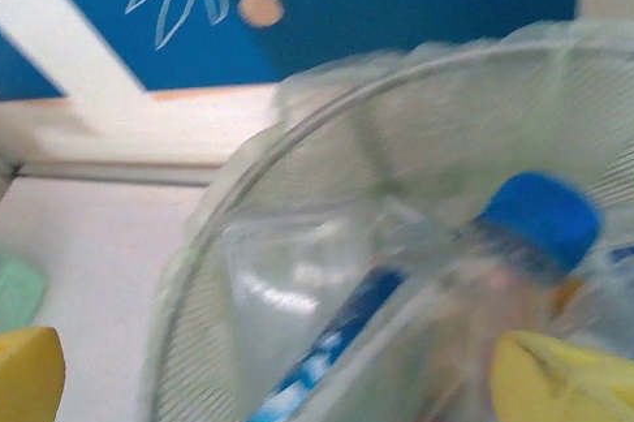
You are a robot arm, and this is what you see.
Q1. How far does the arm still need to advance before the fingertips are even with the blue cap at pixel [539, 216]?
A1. ~2.1 inches

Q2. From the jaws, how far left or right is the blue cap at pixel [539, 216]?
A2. 2.9 inches right

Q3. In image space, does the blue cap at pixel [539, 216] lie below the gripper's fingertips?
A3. no

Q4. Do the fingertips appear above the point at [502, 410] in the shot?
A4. yes

